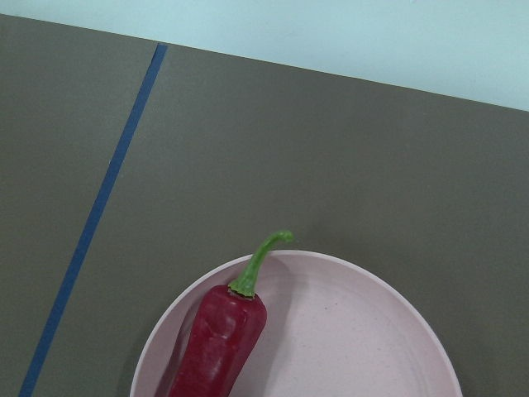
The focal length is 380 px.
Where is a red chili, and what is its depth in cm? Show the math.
Location: (230, 318)
Edge pixels: (201, 303), (263, 327)
Apparent size = √((263 − 201)² + (327 − 303)²) = 66 px
Actual size ≈ 4.2 cm
Distance from the camera = focal length × actual size ÷ apparent size = 380 × 4.2 ÷ 66 = 24.2 cm
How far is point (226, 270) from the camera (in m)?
0.254
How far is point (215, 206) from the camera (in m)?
0.296
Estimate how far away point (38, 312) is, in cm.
30.1
